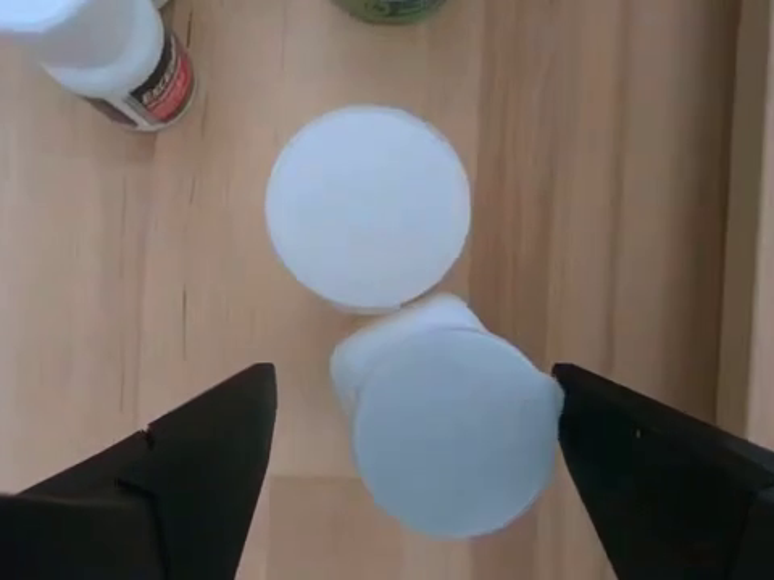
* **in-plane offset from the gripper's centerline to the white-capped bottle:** 0.4 cm to the right and 0.1 cm down
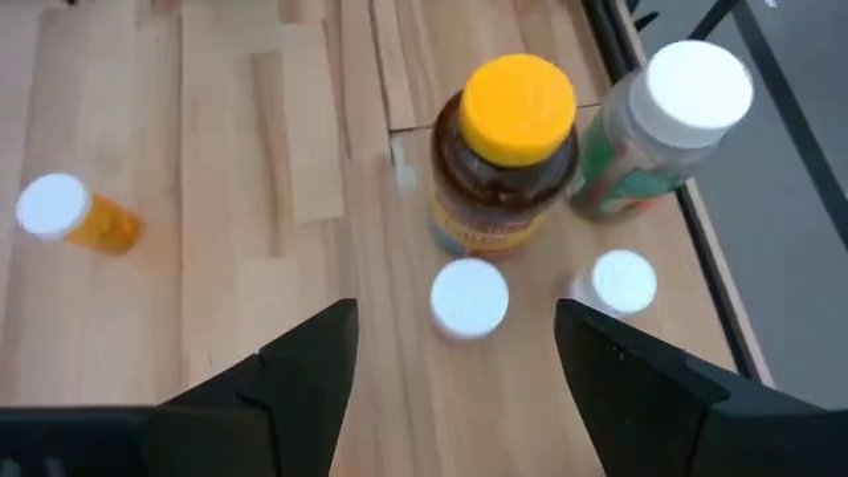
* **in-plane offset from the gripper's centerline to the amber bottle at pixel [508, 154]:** 2.5 cm to the right and 2.7 cm up
